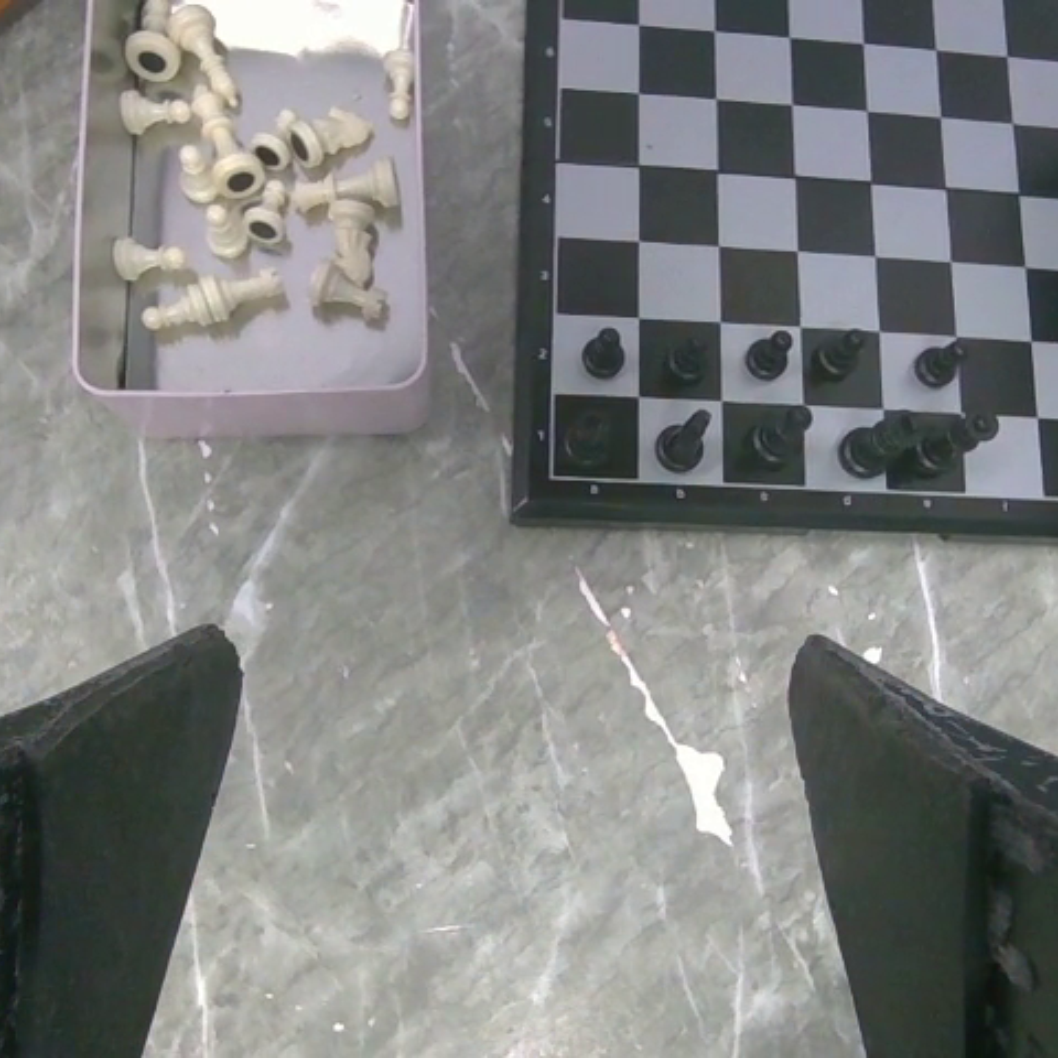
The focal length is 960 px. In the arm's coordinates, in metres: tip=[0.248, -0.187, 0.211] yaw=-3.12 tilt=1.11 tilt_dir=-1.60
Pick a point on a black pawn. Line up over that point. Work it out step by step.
Black pawn: at (677, 446)
Going straight down, the gripper lands at: (477, 704)
Gap right in the picture ≈ 0.069 m
Gap up in the picture ≈ 0.092 m
Picture right, in the arm's axes = (cos(yaw), sin(yaw)) = (cos(-3.12), sin(-3.12)) = (-1.000, -0.022)
Picture up, in the arm's axes = (-sin(yaw), cos(yaw)) = (0.022, -1.000)
Move = gap right · picture right + gap up · picture up = 0.069 · (-1.000, -0.022) + 0.092 · (0.022, -1.000) = (-0.067, -0.094) m
Target = tip + move = (0.248, -0.187) + (-0.067, -0.094) = (0.181, -0.281) m
Distance to move = √((-0.067)² + (-0.094)²) = 0.115 m
Lined up already (within 0.02 m)? 0.115 ≥ 0.02, so no
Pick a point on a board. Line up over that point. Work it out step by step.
Board: at (827, 166)
Going straight down, the gripper lands at: (477, 704)
Gap right in the picture ≈ 0.134 m
Gap up in the picture ≈ 0.214 m
Picture right, in the arm's axes = (cos(yaw), sin(yaw)) = (cos(-3.12), sin(-3.12)) = (-1.000, -0.022)
Picture up, in the arm's axes = (-sin(yaw), cos(yaw)) = (0.022, -1.000)
Move = gap right · picture right + gap up · picture up = 0.134 · (-1.000, -0.022) + 0.214 · (0.022, -1.000) = (-0.129, -0.217) m
Target = tip + move = (0.248, -0.187) + (-0.129, -0.217) = (0.119, -0.404) m
Distance to move = √((-0.129)² + (-0.217)²) = 0.252 m
Lined up already (within 0.02 m)? 0.252 ≥ 0.02, so no
